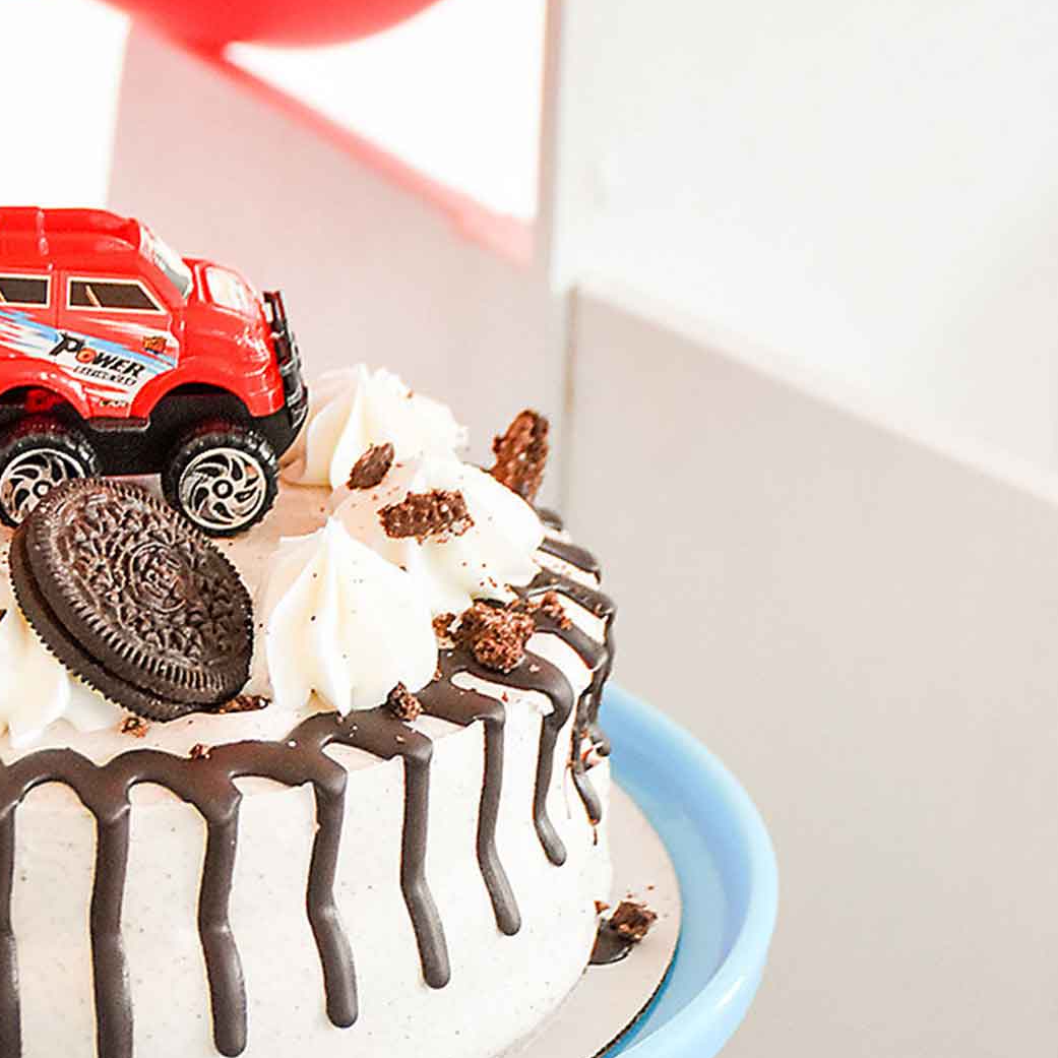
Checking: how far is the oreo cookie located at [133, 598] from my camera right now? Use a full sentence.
The z-distance from the camera to the oreo cookie located at [133, 598] is 22.5 inches.
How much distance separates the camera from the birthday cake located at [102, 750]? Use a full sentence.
The distance between the lens and the birthday cake located at [102, 750] is 22.4 inches.
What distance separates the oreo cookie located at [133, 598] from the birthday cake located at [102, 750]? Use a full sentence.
The birthday cake located at [102, 750] lies at a distance from the oreo cookie located at [133, 598] of about 1.0 inches.
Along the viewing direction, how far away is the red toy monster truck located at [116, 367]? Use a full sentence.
Seen from the camera, the red toy monster truck located at [116, 367] lies at a depth of 24.5 inches.
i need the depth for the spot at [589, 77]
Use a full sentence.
The camera sees the spot at [589, 77] at a depth of 32.5 inches.
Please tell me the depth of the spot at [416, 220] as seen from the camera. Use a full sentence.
Seen from the camera, the spot at [416, 220] lies at a depth of 33.7 inches.
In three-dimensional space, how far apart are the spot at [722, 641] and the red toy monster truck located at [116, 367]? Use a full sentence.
As the crow flies, the spot at [722, 641] to the red toy monster truck located at [116, 367] is 11.4 inches.
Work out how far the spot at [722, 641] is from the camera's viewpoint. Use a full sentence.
From the viewpoint of this photo, the spot at [722, 641] is 34.4 inches away.
